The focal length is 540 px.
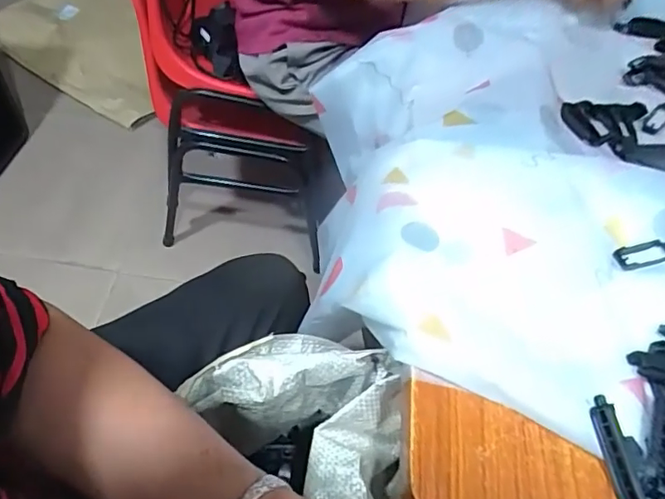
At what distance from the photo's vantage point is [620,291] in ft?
1.452

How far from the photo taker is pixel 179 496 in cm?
25.6

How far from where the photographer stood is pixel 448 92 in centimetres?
60.1

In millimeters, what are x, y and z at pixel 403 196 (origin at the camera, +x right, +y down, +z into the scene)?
(58, -46, 489)

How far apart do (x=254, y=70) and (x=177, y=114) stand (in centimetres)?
19.2

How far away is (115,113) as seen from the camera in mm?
1367

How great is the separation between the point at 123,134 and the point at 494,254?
3.885 ft

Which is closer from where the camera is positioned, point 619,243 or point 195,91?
point 619,243

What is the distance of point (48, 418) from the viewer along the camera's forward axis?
0.869ft

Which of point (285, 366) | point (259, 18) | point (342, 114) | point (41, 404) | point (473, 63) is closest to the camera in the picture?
point (41, 404)

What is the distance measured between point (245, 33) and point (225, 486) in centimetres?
71.4

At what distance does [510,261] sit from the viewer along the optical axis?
17.62 inches

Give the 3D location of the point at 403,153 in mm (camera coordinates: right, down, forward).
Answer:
(63, -90, 530)

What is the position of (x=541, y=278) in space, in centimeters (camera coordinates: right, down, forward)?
(15.4, 2.2, 43.9)

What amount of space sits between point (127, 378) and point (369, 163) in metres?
0.354

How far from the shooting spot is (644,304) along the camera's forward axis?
1.441 ft

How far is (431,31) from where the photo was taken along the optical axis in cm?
58.6

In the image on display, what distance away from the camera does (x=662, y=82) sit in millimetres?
629

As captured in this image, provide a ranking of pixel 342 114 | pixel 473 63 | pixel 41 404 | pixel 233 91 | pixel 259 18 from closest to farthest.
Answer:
pixel 41 404, pixel 473 63, pixel 342 114, pixel 259 18, pixel 233 91

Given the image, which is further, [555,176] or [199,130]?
[199,130]

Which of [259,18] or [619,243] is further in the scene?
[259,18]

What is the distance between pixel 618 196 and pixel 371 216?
0.193 metres

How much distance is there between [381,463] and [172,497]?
0.253m
